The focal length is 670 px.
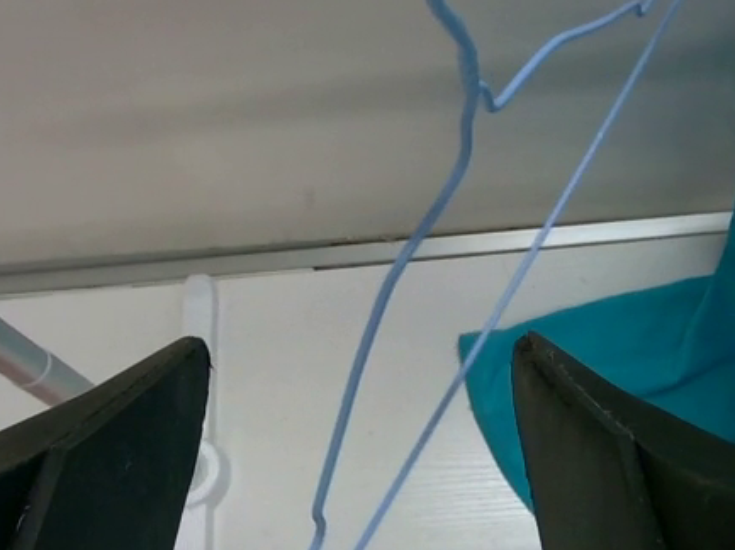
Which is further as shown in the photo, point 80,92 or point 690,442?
point 80,92

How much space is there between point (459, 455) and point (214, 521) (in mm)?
207

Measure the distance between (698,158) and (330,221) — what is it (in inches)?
13.70

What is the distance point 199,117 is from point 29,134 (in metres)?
0.144

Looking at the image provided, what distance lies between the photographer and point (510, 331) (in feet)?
1.899

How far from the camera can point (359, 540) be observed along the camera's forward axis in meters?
0.529

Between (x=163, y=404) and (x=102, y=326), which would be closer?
(x=163, y=404)

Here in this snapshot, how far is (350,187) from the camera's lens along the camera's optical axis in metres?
0.622

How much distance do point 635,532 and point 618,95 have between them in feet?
1.688

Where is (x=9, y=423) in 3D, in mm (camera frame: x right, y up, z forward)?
(-334, -138, 631)

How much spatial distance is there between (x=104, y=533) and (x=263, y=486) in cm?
49.2

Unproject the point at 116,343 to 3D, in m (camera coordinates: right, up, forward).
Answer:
(-0.243, -0.066, 0.654)

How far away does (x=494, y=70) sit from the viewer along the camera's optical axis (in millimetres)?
505

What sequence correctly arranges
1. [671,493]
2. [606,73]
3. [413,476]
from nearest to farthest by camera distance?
[671,493] < [606,73] < [413,476]

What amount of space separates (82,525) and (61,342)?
635 millimetres

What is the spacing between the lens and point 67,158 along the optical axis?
0.578m

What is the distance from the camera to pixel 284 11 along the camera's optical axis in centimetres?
45.2

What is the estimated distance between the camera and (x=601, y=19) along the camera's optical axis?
0.457 meters

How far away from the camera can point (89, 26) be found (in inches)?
18.04

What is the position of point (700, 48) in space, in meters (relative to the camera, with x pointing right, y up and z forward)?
(0.249, 0.169, 0.489)

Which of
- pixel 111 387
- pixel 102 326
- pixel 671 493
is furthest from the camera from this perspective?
pixel 102 326

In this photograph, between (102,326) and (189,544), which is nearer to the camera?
(189,544)

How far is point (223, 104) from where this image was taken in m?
0.527
